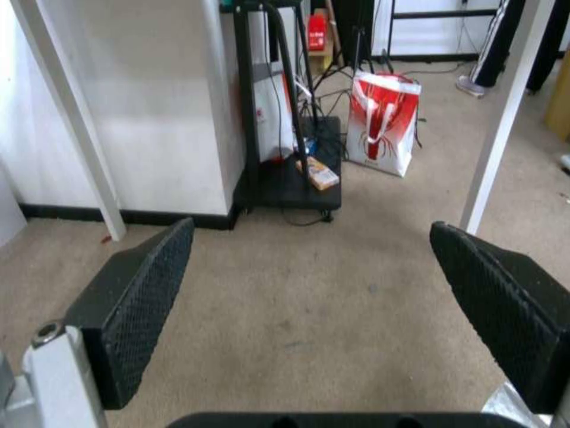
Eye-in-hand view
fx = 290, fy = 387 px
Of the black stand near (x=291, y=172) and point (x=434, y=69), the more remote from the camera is point (x=434, y=69).
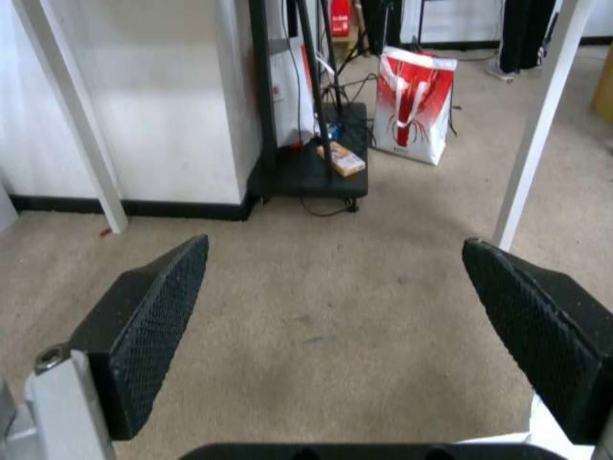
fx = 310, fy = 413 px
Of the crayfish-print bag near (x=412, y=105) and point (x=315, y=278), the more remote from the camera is the crayfish-print bag near (x=412, y=105).
